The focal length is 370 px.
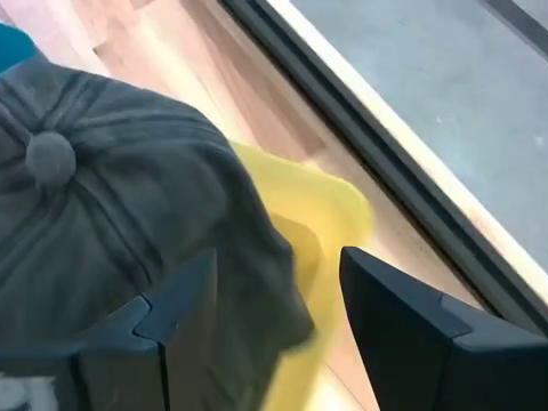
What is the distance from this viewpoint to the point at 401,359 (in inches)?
2.93

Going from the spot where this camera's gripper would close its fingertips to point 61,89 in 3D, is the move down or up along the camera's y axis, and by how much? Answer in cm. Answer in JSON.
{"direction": "up", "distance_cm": 5.9}

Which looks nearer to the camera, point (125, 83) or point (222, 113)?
point (125, 83)

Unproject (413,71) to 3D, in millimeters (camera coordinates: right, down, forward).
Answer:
(452, -436, 1229)

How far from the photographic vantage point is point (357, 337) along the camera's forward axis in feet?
0.313

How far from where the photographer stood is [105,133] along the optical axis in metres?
0.114

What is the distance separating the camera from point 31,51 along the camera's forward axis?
194 mm

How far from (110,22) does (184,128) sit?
0.212m

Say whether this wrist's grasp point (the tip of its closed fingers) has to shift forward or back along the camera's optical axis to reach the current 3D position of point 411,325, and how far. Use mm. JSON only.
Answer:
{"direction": "back", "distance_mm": 39}

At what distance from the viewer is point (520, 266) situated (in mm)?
213

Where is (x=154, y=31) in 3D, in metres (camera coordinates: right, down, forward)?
(-0.089, -0.129, 0.269)

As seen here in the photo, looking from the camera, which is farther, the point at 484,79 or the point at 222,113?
the point at 484,79

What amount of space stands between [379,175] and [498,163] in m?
1.107

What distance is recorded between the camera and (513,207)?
1116 millimetres

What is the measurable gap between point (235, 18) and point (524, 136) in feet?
3.971

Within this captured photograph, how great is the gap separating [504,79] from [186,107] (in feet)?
4.576

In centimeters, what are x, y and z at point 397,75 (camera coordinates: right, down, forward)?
(39.8, -41.9, 122.1)

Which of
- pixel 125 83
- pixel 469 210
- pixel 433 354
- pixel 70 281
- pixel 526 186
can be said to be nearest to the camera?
pixel 433 354

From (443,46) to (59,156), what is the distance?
4.624 feet

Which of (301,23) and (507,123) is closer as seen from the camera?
(301,23)

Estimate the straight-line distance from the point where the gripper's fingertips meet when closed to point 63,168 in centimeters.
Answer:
7.5

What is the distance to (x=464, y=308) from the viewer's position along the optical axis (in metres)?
0.071

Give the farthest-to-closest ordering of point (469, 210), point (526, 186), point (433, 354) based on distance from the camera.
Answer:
point (526, 186) → point (469, 210) → point (433, 354)

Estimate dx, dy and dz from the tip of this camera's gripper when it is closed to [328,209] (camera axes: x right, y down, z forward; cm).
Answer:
(2.3, -1.7, 7.5)

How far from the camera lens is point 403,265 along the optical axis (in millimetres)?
224

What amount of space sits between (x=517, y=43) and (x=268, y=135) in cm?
139.0

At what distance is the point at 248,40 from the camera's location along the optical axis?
10.53 inches
